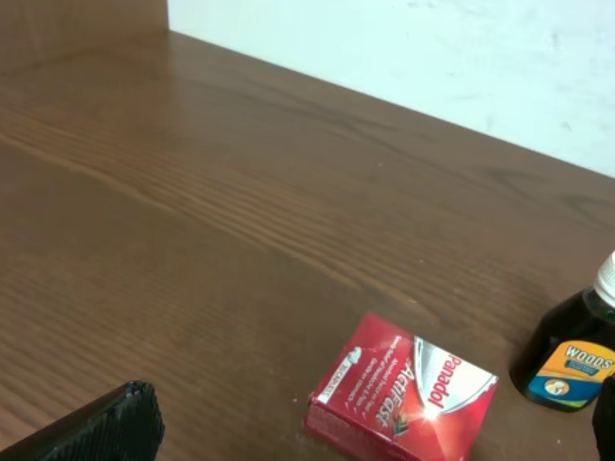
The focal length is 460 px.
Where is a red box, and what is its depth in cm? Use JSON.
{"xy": [402, 396], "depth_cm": 24.3}
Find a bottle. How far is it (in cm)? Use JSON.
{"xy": [578, 351], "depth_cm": 26.0}
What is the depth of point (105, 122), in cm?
45.8
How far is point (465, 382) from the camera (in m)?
0.255
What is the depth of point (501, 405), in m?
0.288
